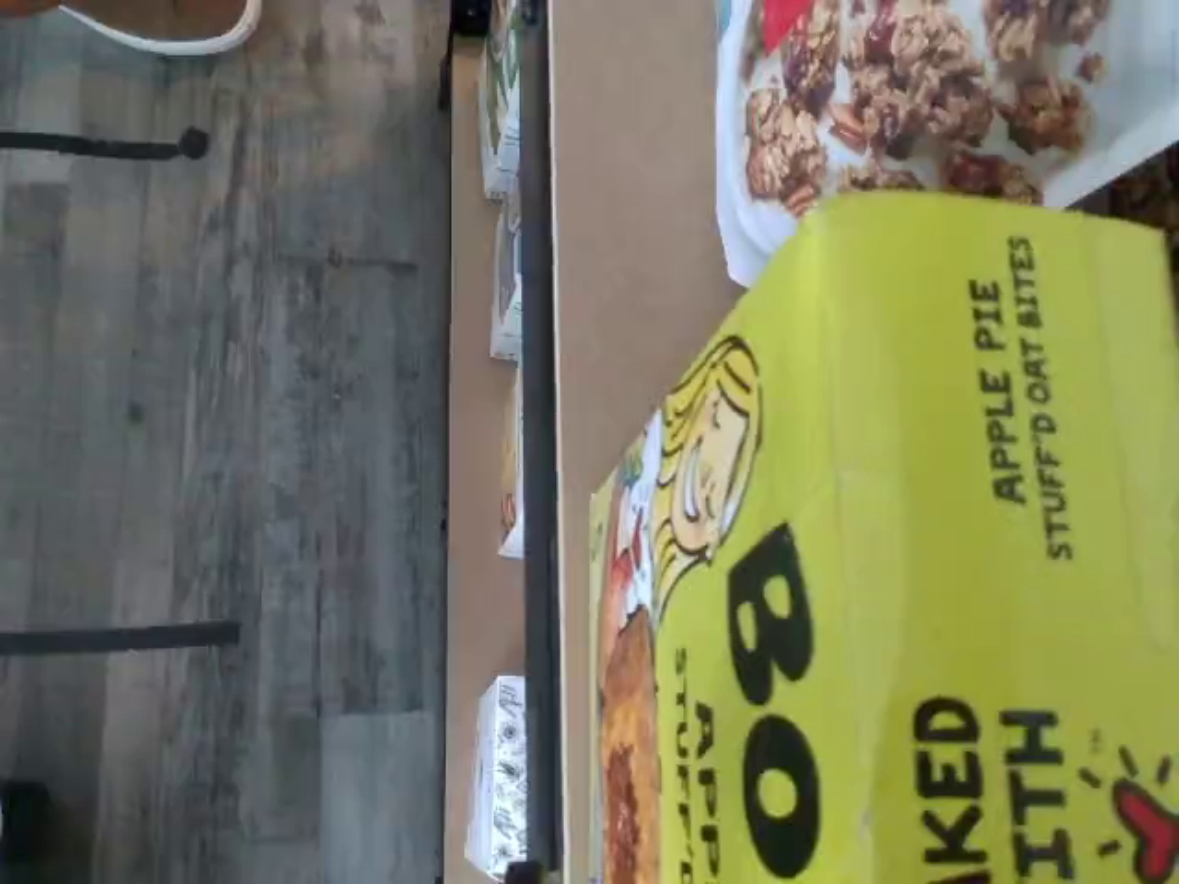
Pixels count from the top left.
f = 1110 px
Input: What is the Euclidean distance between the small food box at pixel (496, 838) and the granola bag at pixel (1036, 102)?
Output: approximately 59.2 cm
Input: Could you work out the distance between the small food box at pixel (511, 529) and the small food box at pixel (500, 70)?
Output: approximately 38.4 cm
